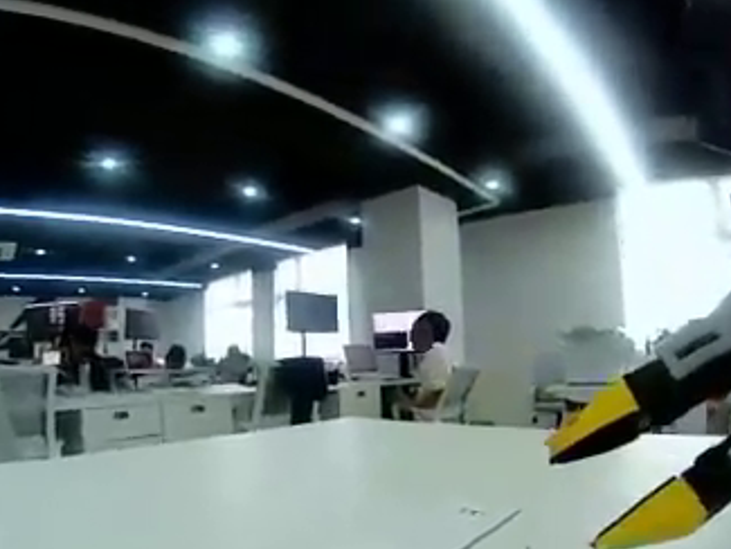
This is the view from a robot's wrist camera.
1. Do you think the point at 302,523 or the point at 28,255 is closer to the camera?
Looking at the point at 302,523 and the point at 28,255, what sits nearer the lens is the point at 302,523.
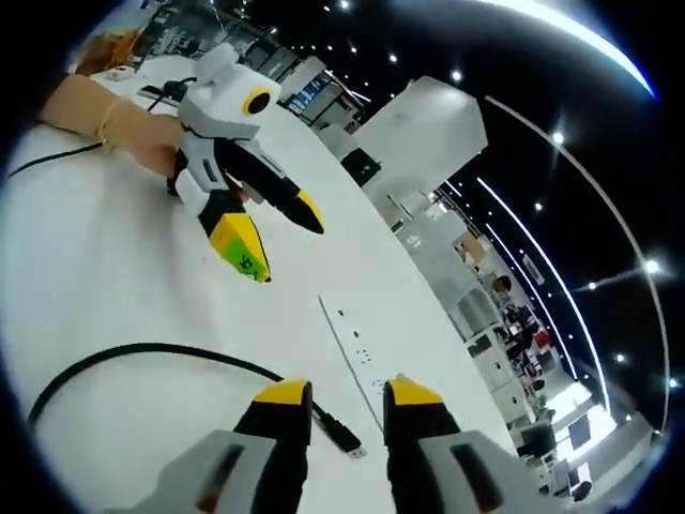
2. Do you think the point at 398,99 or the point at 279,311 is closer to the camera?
Looking at the point at 398,99 and the point at 279,311, what sits nearer the lens is the point at 279,311.
